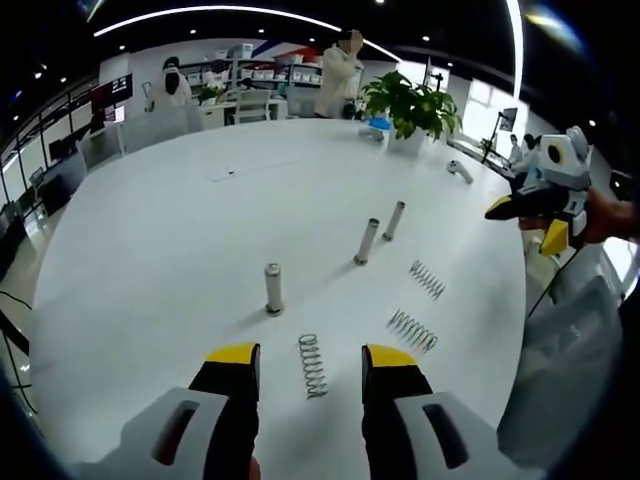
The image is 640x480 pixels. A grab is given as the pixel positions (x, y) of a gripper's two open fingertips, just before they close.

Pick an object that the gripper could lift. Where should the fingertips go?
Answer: [[245, 306], [301, 281]]

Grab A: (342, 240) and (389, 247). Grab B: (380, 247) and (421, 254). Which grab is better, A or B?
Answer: A

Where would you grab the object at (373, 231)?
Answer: [[347, 240], [385, 246]]

